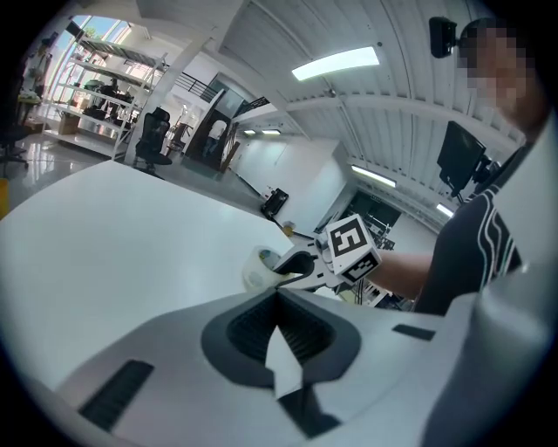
Prompt: Depth of the roll @ (259, 267) from the viewer?
1) 18.8 inches
2) 9.8 inches
Response: 2)

Prompt: Compare the spot at (357, 267) with the spot at (350, 221): which one is closer to the camera?
1) the spot at (350, 221)
2) the spot at (357, 267)
Response: 2)

Prompt: Measure how far the spot at (350, 221) and the roll @ (259, 267) are from each other.
1) 2.1 inches
2) 7.2 inches
3) 3.9 inches
Response: 2)

Prompt: At what distance from the camera does the spot at (162, 159) appear?
1) 61.9 inches
2) 29.2 inches
Response: 1)

Prompt: the camera and the spot at (248, 155) more than 100 inches apart?
1) Yes
2) No
Response: 1)

Prompt: What's the camera depth reading for the spot at (217, 238)?
1) 3.5 inches
2) 6.8 inches
3) 13.4 inches
Response: 3)

Prompt: How far from the camera would you say the spot at (332, 105) is?
1) 39.7 inches
2) 66.6 inches
3) 14.1 inches
4) 23.7 inches
Response: 2)

Prompt: How far away does the spot at (248, 163) sit from the point where this was shot?
1) 209.9 inches
2) 393.7 inches
Response: 1)

